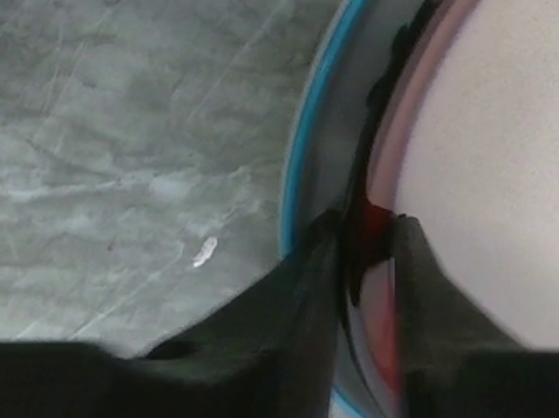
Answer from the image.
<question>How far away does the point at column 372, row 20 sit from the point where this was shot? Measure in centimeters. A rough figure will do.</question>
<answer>13 cm</answer>
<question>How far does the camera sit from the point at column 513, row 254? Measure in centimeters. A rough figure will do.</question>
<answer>17 cm</answer>
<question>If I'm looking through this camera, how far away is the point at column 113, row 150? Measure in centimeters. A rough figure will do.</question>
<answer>14 cm</answer>
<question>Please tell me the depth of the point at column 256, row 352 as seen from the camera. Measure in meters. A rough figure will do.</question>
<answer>0.08 m</answer>
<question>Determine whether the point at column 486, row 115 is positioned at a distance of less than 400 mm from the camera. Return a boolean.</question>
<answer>True</answer>
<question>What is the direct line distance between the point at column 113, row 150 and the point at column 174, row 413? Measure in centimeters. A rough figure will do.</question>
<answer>10 cm</answer>
